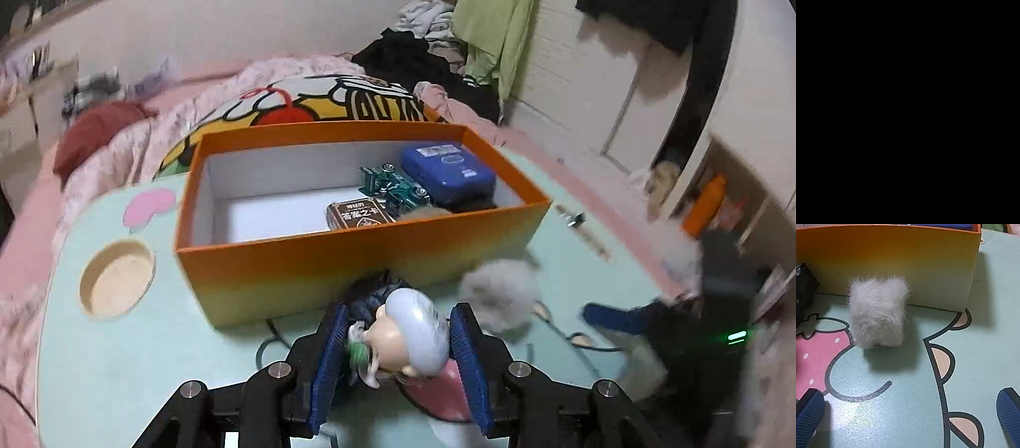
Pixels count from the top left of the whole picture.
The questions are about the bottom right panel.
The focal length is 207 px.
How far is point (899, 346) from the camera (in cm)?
14.8
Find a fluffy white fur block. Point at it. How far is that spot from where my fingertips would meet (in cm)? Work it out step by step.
Where the fingertips would meet: pixel (911, 388), depth ≈ 12.9 cm
Fluffy white fur block: pixel (878, 313), depth ≈ 11.1 cm
Ahead = object depth − fingertip depth = 11.1 − 12.9 = -1.8 cm
Right of the fingertips ≈ -1.8 cm
Down from the fingertips ≈ -4.6 cm
Distance = √(ahead² + right² + down²) = √((-1.8)² + (-1.8)² + (-4.6)²) = 5.3 cm
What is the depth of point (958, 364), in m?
0.136
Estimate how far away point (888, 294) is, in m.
0.122
